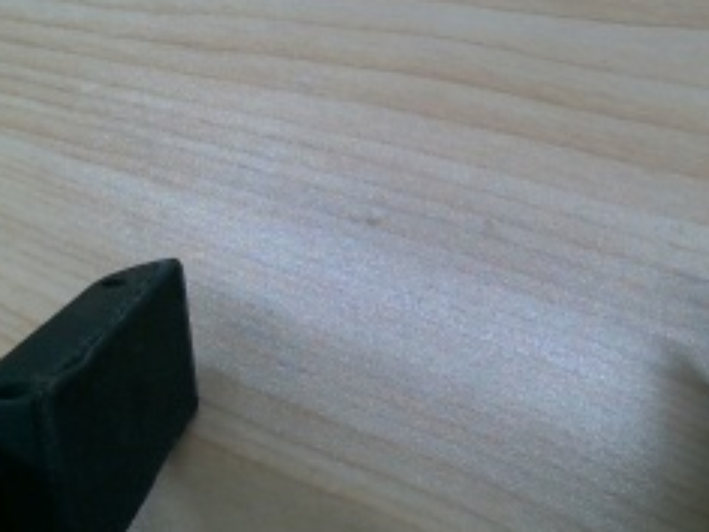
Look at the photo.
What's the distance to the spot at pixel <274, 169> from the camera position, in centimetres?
12.2 centimetres or so.
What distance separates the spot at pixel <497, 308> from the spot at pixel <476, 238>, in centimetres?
Somewhere around 1.4 centimetres.
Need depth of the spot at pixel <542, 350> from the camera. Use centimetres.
Roughly 10.3 centimetres from the viewpoint.
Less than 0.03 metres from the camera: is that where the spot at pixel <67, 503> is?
no
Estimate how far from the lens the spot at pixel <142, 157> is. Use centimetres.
12.5 centimetres or so.
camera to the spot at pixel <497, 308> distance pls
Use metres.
0.107 metres or so.
